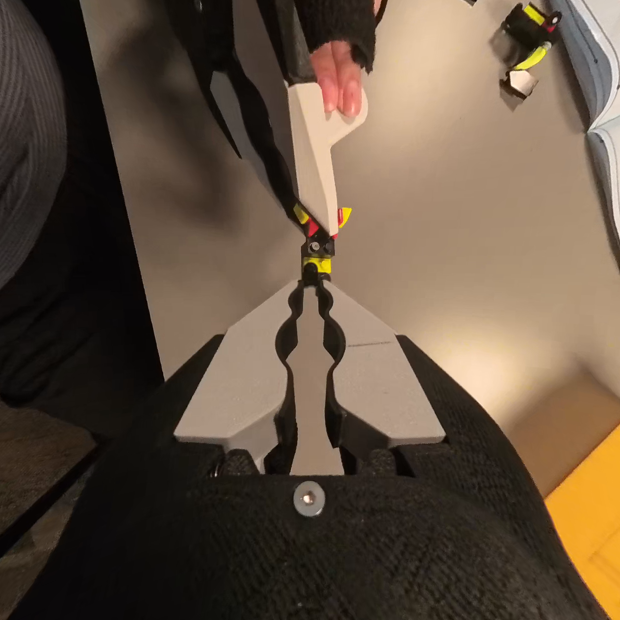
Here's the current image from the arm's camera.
Prompt: Depth of point (18, 288) minus depth of point (249, 415) (inches)? Leave out the unit.
Response: 7.3

Prompt: Let me know the depth of point (569, 501). Use inches. Leave out the unit.
Response: 10.0

Prompt: Where along the depth axis is point (282, 208), counting from the camera (inches)? Leave out the unit.
Response: 6.1

Prompt: Is point (519, 521) further away from the camera than point (42, 206)?
Response: No.

Prompt: distance camera point (535, 432)
Use inches. Leave out the unit.
Response: 10.3

